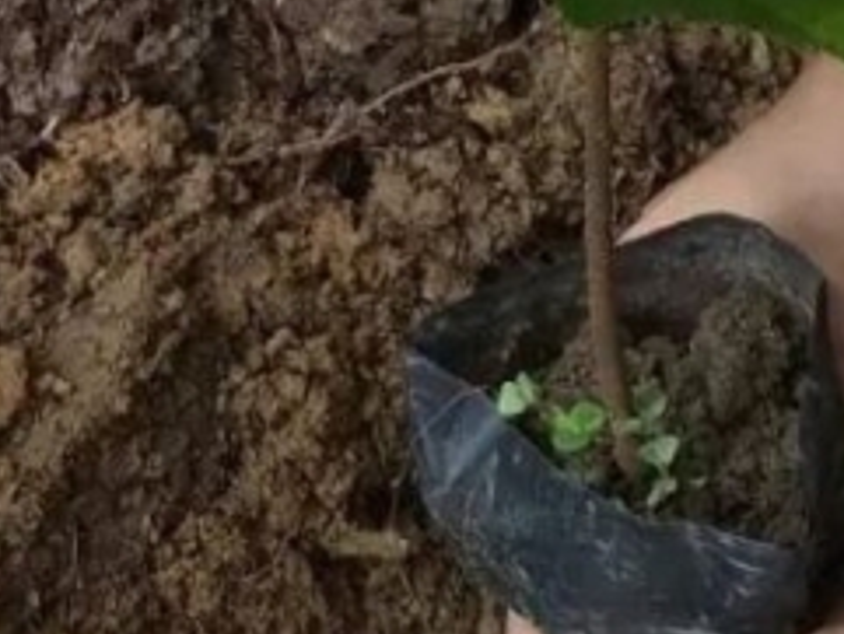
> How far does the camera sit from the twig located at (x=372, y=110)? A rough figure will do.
~5 feet
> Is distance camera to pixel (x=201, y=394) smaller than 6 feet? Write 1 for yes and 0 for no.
1
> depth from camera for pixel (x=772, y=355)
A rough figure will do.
~4 feet
